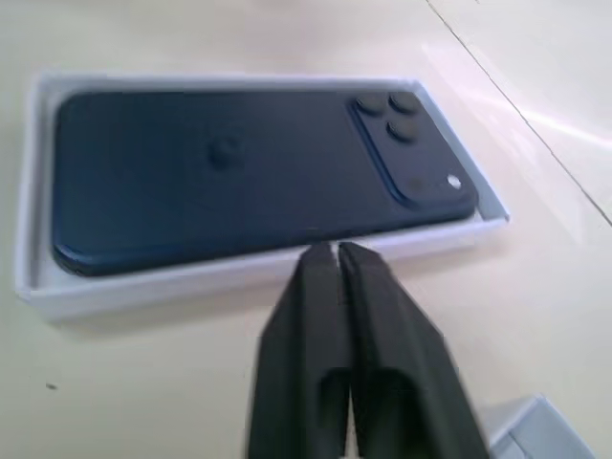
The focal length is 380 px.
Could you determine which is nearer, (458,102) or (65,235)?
(65,235)

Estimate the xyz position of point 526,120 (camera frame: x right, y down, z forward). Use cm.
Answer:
(15.6, -7.4, 25.8)

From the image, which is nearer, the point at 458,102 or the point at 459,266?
the point at 459,266

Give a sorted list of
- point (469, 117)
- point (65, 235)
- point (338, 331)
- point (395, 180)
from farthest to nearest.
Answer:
point (469, 117)
point (395, 180)
point (65, 235)
point (338, 331)

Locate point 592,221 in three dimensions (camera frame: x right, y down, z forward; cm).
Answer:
(16.7, -0.4, 21.4)

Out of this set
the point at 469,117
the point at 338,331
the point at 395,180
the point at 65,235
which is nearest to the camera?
the point at 338,331

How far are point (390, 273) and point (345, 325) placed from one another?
17 millimetres

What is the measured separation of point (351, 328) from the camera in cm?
6.8

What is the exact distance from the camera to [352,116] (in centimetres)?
18.2

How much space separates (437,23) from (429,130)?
0.547 ft

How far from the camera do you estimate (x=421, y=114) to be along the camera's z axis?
19.6cm

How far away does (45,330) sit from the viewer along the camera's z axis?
0.12 metres

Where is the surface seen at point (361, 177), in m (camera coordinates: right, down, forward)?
(0.026, -0.022, 0.163)

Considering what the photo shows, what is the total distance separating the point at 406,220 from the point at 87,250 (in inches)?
4.65

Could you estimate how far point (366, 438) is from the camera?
2.52 inches

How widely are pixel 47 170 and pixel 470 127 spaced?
0.744ft

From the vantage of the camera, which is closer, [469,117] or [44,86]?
[44,86]

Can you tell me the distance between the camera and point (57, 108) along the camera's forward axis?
0.14m

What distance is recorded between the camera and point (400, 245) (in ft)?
0.52

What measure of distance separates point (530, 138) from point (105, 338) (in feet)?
0.88

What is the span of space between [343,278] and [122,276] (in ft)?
0.26

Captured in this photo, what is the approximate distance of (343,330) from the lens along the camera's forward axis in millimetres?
65

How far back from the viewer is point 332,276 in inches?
2.95
